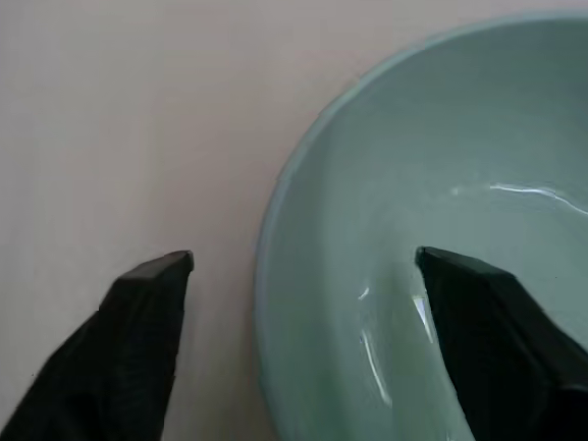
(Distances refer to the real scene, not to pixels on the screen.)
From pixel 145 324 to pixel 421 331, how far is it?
0.229 ft

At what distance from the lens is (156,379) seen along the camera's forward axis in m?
0.073

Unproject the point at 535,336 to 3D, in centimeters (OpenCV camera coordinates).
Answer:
(3.7, 1.8, 6.1)

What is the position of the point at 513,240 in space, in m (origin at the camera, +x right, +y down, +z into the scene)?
(0.070, 0.006, 0.127)

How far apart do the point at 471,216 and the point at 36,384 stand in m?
0.119

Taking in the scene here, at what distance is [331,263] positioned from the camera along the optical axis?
0.360 ft

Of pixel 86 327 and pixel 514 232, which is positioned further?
pixel 514 232

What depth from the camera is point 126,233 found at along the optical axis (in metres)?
0.143

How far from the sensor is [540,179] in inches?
4.95

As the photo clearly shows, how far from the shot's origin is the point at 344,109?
0.108 metres

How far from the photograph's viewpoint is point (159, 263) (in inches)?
3.56

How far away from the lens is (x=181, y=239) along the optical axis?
0.136 m

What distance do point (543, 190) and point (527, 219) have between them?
0.033ft

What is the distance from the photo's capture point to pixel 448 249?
0.395 feet

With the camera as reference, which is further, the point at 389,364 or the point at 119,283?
the point at 389,364

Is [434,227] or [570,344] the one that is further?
[434,227]

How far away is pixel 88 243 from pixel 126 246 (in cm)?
1.6

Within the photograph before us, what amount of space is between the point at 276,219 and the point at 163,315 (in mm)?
46

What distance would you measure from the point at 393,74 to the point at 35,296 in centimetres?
13.4

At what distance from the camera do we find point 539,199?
127 millimetres

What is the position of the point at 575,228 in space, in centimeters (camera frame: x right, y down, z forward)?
(8.9, 0.3, 12.7)
